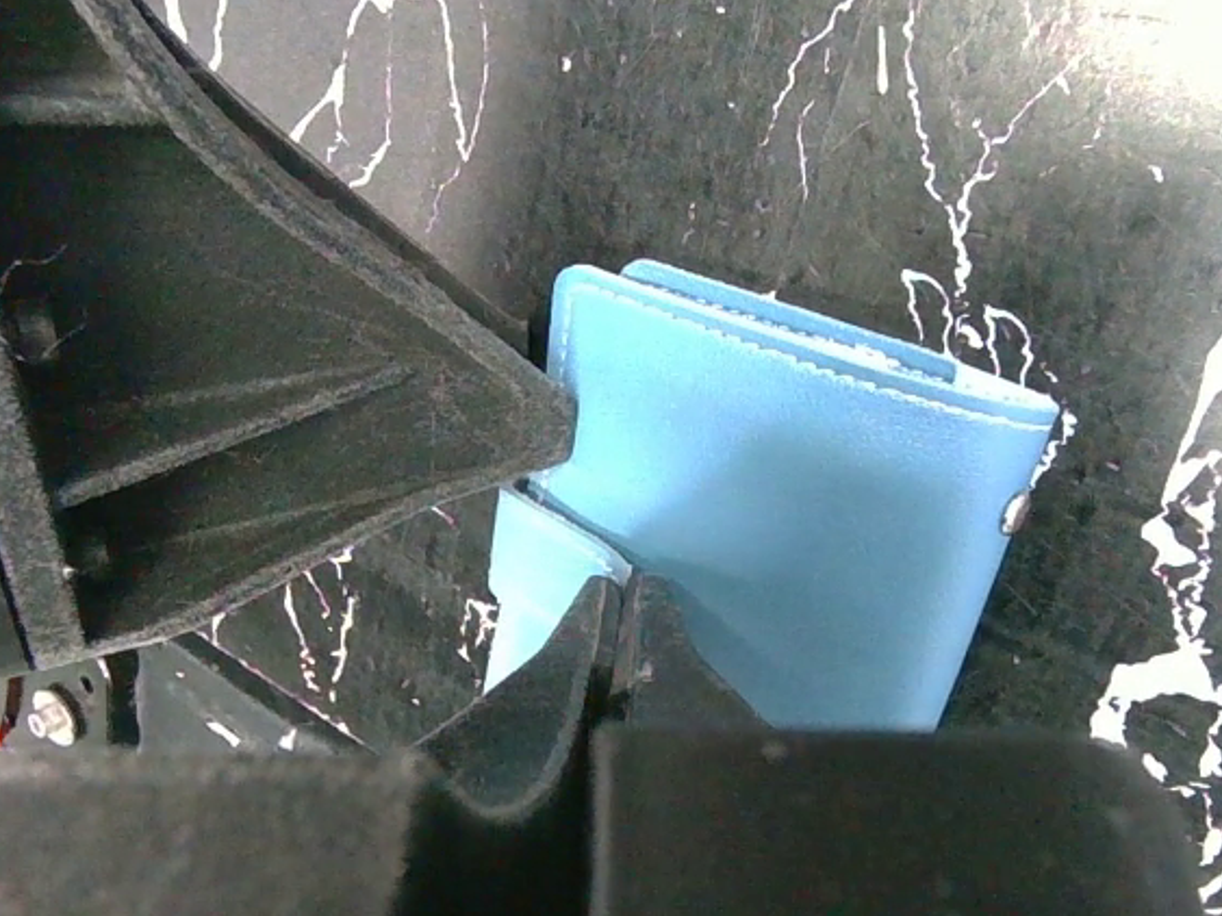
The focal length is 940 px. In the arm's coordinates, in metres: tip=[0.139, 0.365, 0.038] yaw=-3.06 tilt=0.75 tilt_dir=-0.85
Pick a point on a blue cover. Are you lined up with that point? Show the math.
Blue cover: at (802, 465)
Going straight down, the gripper lands at: (693, 550)
Offset right in the picture ≈ 0.026 m
Offset up in the picture ≈ 0.023 m
Picture right, in the arm's axes = (cos(yaw), sin(yaw)) = (cos(-3.06), sin(-3.06)) = (-0.997, -0.082)
Picture up, in the arm's axes = (-sin(yaw), cos(yaw)) = (0.082, -0.997)
Move = offset right × picture right + offset up × picture up = 0.026 × (-0.997, -0.082) + 0.023 × (0.082, -0.997) = (-0.024, -0.025) m
Target = tip + move = (0.139, 0.365) + (-0.024, -0.025) = (0.115, 0.340) m
Length of the move = √((-0.024)² + (-0.025)²) = 0.035 m
Lined up (within 0.02 m)? 0.035 ≥ 0.02, so no
